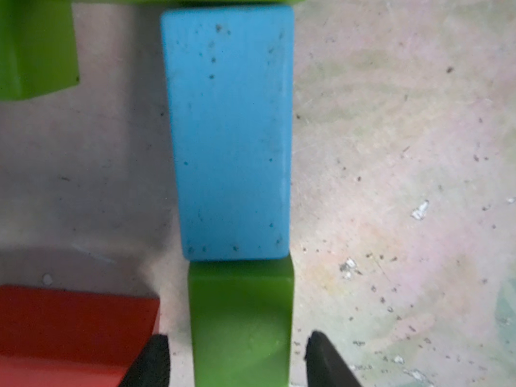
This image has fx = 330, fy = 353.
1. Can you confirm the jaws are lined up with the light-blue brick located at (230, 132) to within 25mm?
no
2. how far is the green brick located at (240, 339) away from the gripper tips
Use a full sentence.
The separation between the fingertips and the green brick located at (240, 339) measures 0.5cm.
